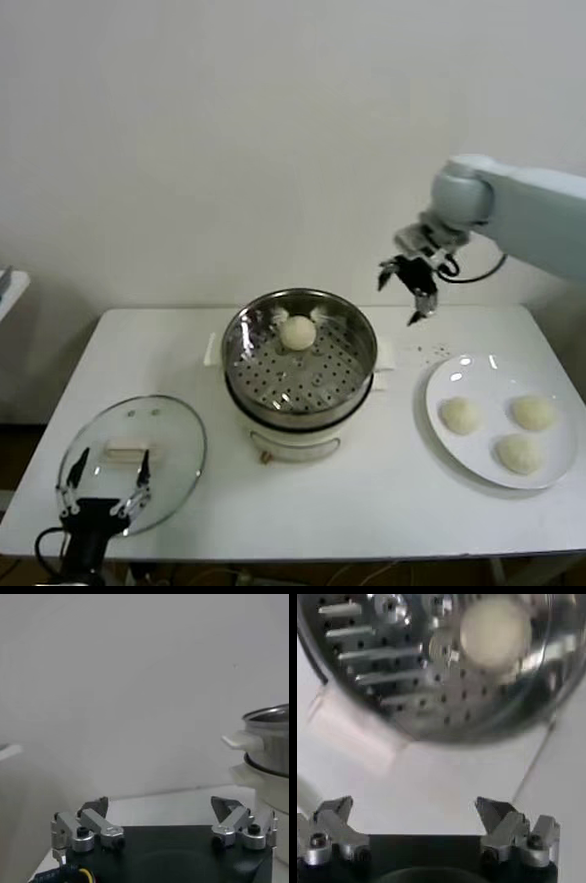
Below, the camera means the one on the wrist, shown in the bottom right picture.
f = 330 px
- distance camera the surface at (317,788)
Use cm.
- It's about 44 cm away.
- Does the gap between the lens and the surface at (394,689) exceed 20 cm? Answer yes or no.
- yes
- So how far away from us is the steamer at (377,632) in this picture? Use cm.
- About 32 cm.
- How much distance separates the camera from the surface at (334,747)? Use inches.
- Maybe 18 in.
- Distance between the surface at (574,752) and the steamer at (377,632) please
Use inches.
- I'd say 17 in.
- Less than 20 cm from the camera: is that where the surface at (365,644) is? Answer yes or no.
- no
